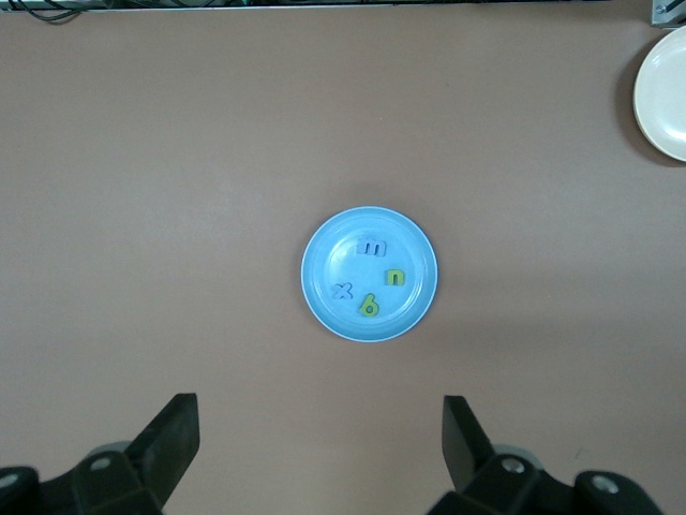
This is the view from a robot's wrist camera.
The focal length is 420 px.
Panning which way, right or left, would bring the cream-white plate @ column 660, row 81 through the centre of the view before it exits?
right

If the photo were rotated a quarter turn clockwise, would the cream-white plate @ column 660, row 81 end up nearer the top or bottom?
bottom

